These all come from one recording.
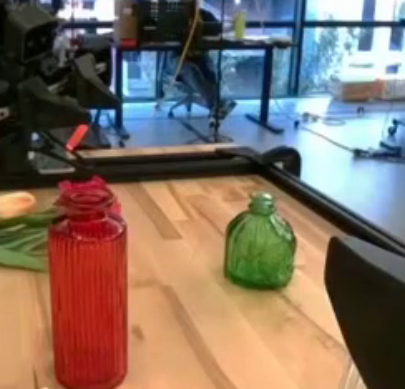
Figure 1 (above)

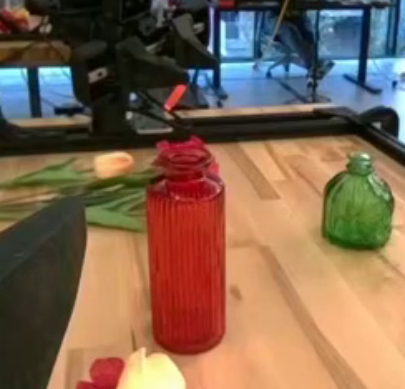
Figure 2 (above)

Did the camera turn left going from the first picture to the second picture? yes
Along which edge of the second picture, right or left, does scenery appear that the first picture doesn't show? left
